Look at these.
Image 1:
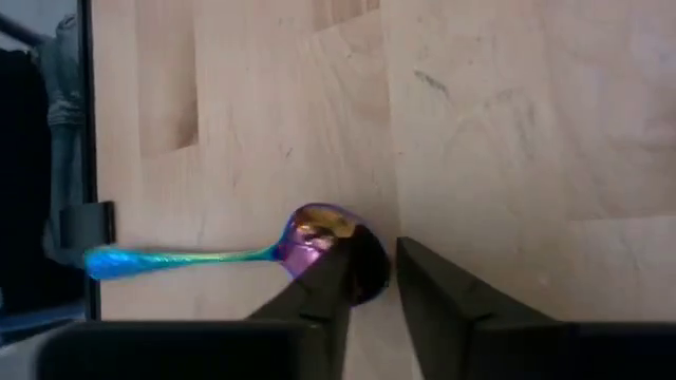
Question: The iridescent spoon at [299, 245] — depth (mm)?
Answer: 118 mm

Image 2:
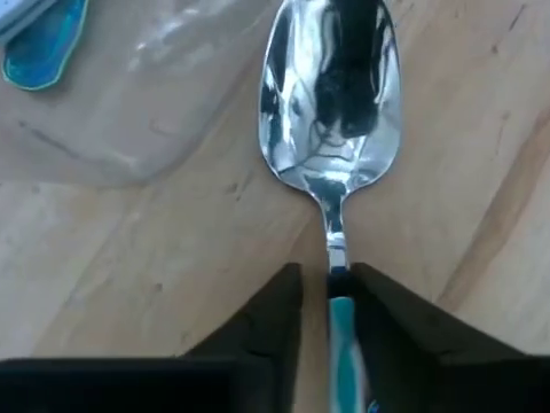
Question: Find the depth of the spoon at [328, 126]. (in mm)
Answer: 98 mm

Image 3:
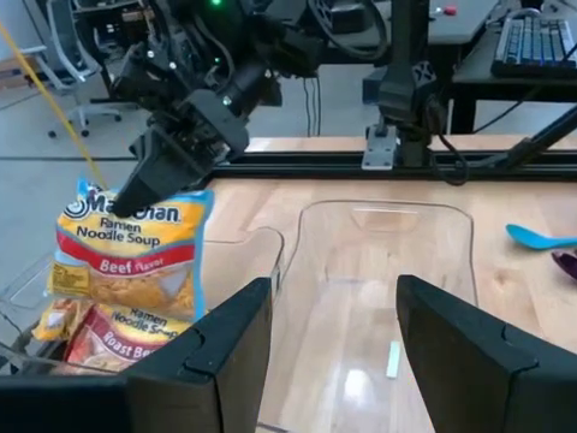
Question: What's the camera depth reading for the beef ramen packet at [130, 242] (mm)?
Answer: 336 mm

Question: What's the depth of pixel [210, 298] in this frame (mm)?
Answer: 479 mm

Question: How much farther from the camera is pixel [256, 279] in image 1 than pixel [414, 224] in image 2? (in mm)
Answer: 39 mm

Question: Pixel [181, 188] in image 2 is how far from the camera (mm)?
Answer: 101 mm

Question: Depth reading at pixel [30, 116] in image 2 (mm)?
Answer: 99 mm

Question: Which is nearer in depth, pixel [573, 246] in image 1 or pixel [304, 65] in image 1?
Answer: Pixel [573, 246] in image 1

